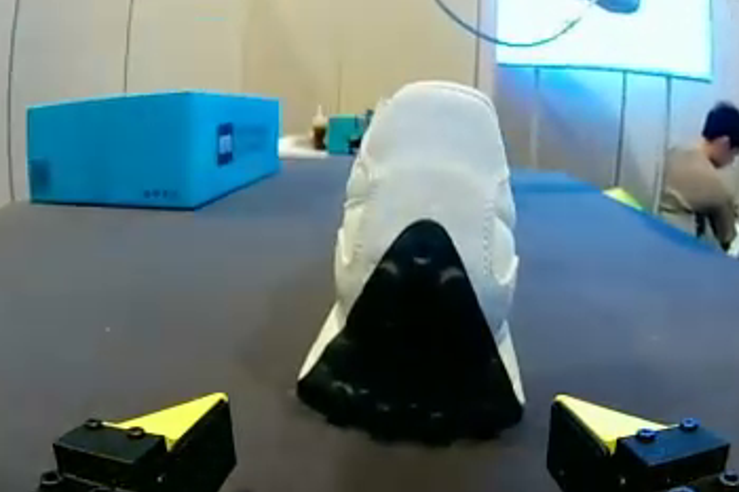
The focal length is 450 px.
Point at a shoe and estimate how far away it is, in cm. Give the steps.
Pixel: (412, 351)
Opposite edges: (334, 261), (516, 261)
Size in the image = 516 − 334 = 182 px
Actual size ≈ 6.2 cm
Depth = focal length × actual size ÷ size in the image = 450 × 6.2 ÷ 182 = 15.3 cm
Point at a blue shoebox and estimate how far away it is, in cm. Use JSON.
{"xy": [174, 150], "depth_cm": 47.2}
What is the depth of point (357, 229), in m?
0.14
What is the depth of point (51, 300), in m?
0.23
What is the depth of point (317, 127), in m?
1.92
